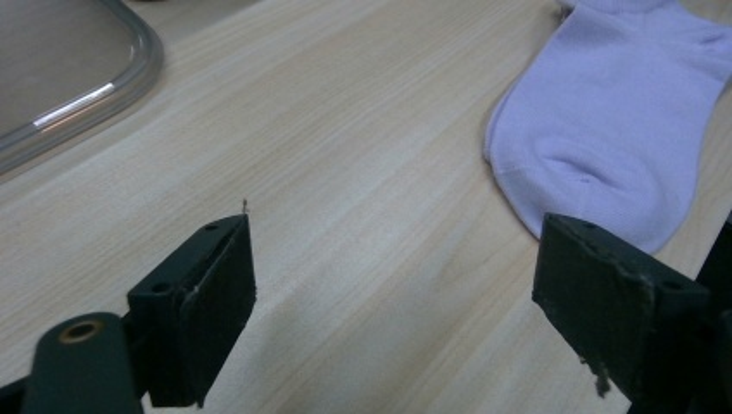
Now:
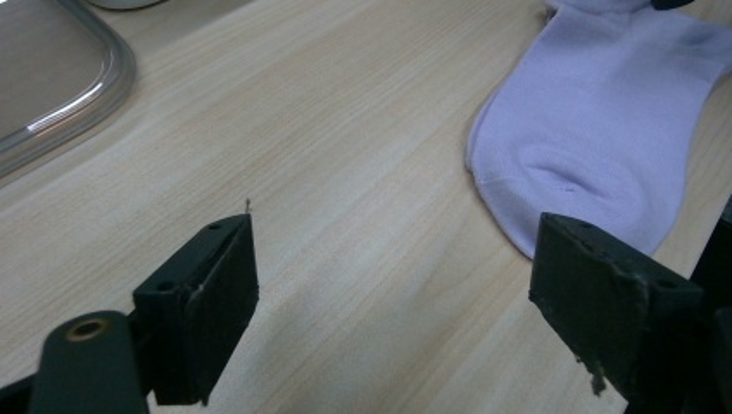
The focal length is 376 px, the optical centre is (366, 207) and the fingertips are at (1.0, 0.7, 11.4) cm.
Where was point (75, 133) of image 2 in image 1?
[105, 116]
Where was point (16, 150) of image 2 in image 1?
[49, 131]
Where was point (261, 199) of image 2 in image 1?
[285, 184]
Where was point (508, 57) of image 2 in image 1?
[524, 53]
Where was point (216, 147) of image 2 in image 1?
[242, 133]
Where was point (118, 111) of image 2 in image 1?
[145, 96]
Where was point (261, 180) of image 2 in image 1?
[286, 164]
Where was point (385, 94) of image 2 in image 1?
[405, 85]
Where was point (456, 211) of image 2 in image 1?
[474, 199]
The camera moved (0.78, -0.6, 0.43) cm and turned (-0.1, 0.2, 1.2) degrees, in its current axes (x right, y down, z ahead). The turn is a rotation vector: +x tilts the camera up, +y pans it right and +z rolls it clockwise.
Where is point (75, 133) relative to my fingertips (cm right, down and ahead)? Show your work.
In image 1: (105, 116)
Lens distortion: small
With the camera's turn undone = (105, 116) rotated by (0.1, -0.2, -1.2) degrees = (101, 121)
Shift in x = 101 − 75 = 26 px
Pixels from centre = 101 − 366 = -265 px
Depth = (focal length × move right − pixels from centre × move ahead) ÷ shift = (376 × 0.78 − (-265) × 0.43) ÷ 26 = (293.28 − (-113.95)) ÷ 26 = 407.23 ÷ 26 = 15.7 cm
Right of the camera = (x − centre x) × depth ÷ focal length = (75 − 366) × 15.7 ÷ 376 = -12.2 cm
Down from the camera = (y − centre y) × depth ÷ focal length = (133 − 207) × 15.7 ÷ 376 = -3.1 cm
From the fingertips = (right, down, depth) − fingertips = (-12.2, -3.1, 15.7) − (1.0, 0.7, 11.4) = (-13.2, -3.8, 4.3) cm
Would closing now pinch that exact spot? no
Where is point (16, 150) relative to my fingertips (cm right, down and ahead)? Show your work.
In image 1: (49, 131)
Lens distortion: small
With the camera's turn undone = (49, 131) rotated by (0.1, -0.2, -1.2) degrees = (45, 137)
Shift in x = 45 − 16 = 29 px
Pixels from centre = 45 − 366 = -321 px
Depth = (focal length × move right − pixels from centre × move ahead) ÷ shift = (376 × 0.78 − (-321) × 0.43) ÷ 29 = (293.28 − (-138.03)) ÷ 29 = 431.31 ÷ 29 = 14.9 cm
Right of the camera = (x − centre x) × depth ÷ focal length = (16 − 366) × 14.9 ÷ 376 = -13.9 cm
Down from the camera = (y − centre y) × depth ÷ focal length = (150 − 207) × 14.9 ÷ 376 = -2.3 cm
From the fingertips = (right, down, depth) − fingertips = (-13.9, -2.3, 14.9) − (1.0, 0.7, 11.4) = (-14.9, -3.0, 3.5) cm
Would closing now pinch that exact spot? no
